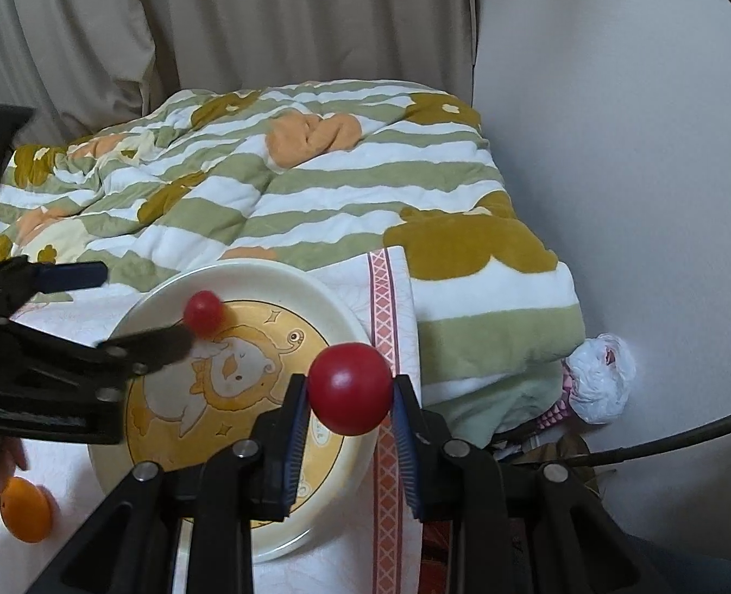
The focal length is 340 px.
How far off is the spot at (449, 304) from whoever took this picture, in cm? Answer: Estimated at 36.7 centimetres.
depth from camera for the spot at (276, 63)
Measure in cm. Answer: Its depth is about 98.5 centimetres.
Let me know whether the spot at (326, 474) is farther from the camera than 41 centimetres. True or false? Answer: false
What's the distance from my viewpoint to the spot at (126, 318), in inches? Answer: 7.9 inches or so.
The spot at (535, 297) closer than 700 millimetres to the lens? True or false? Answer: true
